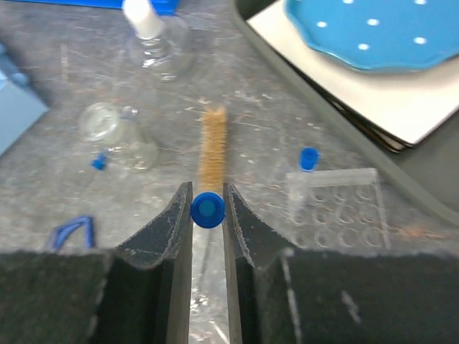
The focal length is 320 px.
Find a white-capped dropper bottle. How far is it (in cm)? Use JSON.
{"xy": [159, 47], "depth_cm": 34.9}
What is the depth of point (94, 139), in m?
0.285
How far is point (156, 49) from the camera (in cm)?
35.0
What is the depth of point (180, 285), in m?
0.070
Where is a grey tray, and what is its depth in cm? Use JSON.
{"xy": [437, 173], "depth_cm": 28.9}
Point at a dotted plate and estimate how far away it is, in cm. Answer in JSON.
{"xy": [382, 10], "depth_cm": 30.8}
